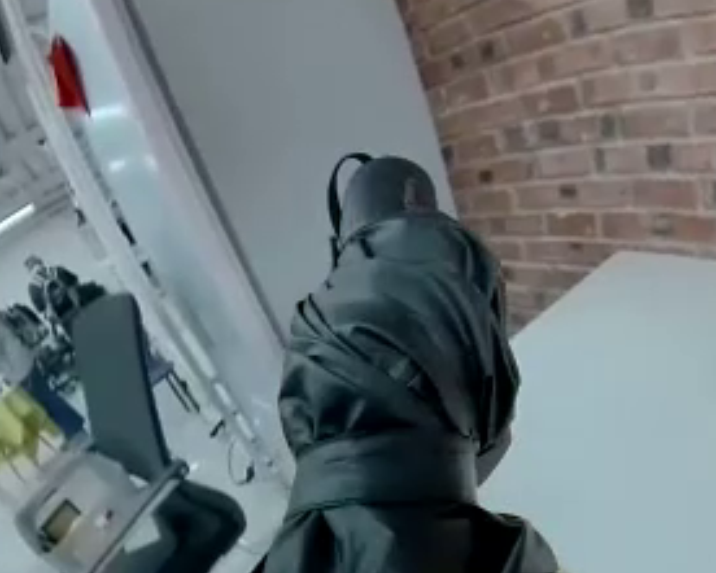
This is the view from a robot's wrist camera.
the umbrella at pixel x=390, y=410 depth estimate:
92 mm.
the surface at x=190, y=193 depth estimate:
546 mm.
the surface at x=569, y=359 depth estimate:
426 mm.
